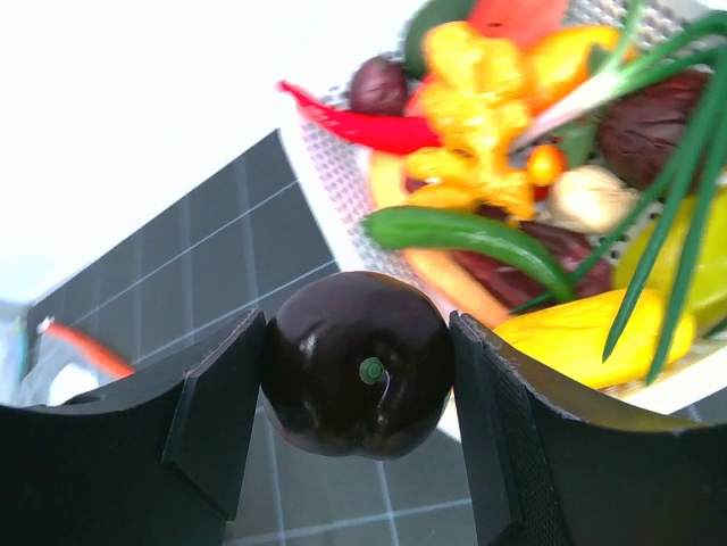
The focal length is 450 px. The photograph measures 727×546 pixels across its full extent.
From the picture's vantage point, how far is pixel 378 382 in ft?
0.412

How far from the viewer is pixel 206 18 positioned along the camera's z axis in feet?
1.326

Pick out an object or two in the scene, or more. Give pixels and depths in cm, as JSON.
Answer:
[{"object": "white basket", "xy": [328, 170], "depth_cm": 34.8}, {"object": "dark purple round fruit", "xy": [359, 364], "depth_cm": 12.4}]

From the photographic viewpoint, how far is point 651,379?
19.2cm

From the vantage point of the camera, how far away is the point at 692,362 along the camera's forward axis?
187 mm

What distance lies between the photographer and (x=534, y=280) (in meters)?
0.273

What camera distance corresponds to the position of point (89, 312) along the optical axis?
2.104 ft

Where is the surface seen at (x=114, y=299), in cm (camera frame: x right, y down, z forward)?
(-34.9, 3.8, 61.4)

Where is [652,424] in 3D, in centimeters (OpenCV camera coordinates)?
(3.9, 2.1, 6.0)

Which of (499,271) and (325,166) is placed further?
(325,166)

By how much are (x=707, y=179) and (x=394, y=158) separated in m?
0.220

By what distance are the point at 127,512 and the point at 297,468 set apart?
0.340m

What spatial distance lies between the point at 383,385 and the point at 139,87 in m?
0.461

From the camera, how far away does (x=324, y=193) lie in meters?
0.325

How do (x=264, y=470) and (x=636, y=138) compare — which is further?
(x=264, y=470)

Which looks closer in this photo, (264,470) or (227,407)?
(227,407)

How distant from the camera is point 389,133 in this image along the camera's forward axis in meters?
0.347

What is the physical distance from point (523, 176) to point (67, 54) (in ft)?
1.383
